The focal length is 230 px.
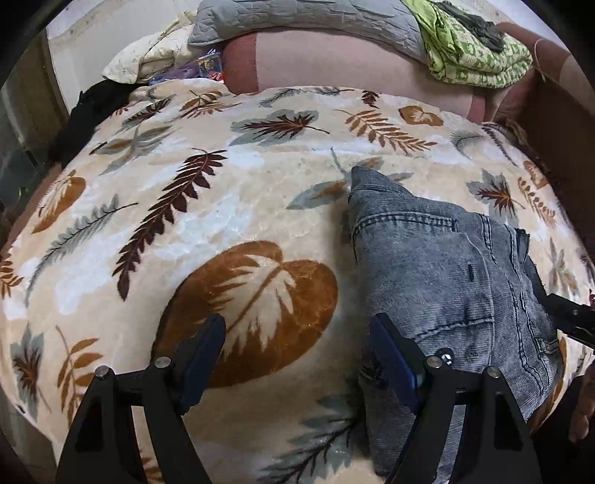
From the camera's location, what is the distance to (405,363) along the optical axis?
73 mm

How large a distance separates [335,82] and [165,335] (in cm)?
61.2

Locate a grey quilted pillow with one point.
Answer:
[305,18]

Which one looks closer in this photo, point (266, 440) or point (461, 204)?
point (266, 440)

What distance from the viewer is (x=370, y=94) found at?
1.454 feet

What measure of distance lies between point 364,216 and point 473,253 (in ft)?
0.273

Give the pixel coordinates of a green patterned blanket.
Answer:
(468,51)

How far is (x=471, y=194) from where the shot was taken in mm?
256

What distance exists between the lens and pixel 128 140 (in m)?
0.297

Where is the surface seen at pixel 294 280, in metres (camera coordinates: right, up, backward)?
(-0.002, -0.020, -0.179)

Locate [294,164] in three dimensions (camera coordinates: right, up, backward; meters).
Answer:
(-0.002, 0.112, -0.262)

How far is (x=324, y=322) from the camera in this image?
6.27 inches

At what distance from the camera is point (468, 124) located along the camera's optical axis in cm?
42.3

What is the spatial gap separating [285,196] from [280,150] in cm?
9.0

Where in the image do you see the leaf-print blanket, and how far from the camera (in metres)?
(208, 208), 0.219 metres

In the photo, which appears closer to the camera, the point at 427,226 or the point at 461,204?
the point at 427,226

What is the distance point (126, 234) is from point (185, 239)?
0.080 meters

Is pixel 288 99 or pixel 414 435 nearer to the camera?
pixel 414 435

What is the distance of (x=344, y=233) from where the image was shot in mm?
208

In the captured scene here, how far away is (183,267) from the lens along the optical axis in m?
0.180

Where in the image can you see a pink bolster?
[334, 60]
